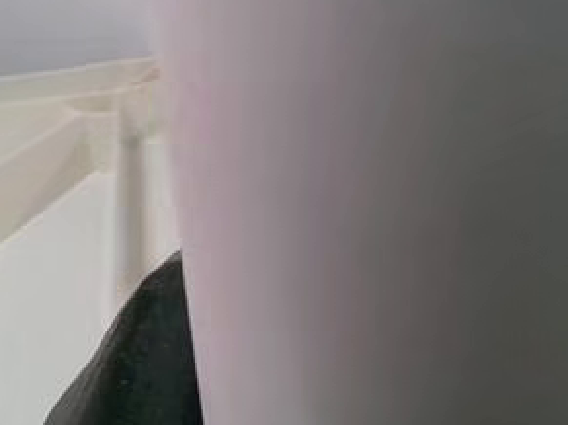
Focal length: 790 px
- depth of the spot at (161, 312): 7 cm.
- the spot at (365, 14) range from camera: 4 cm.
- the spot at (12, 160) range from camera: 39 cm.
